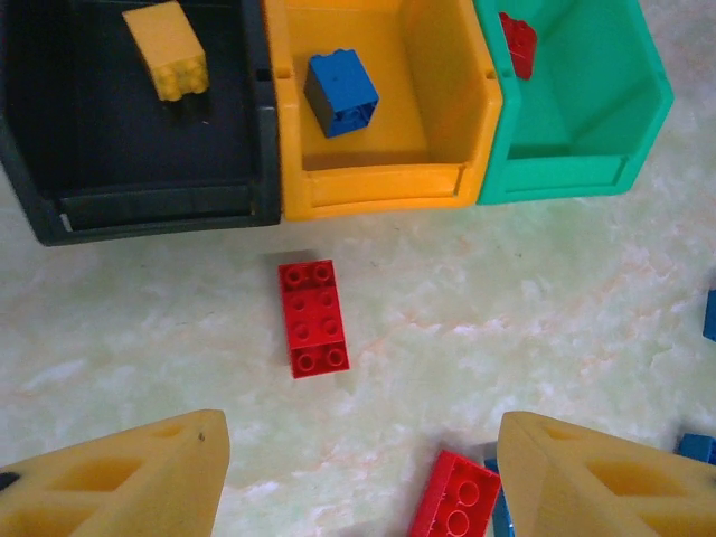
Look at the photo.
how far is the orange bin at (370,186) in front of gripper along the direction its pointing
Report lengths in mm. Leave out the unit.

172

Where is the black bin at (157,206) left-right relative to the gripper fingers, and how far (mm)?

106 to the left

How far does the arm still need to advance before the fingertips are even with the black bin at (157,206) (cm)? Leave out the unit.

13.9

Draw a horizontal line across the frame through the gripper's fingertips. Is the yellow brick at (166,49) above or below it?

above

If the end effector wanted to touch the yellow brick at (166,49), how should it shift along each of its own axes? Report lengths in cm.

11.4 to the left, 6.0 up, 20.6 forward

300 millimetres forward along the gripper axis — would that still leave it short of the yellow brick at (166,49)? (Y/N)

N

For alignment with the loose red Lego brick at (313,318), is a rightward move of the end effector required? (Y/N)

N

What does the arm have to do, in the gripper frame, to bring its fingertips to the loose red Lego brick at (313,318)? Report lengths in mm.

28 to the left, 72 down, 131 forward

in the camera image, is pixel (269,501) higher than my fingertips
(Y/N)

N

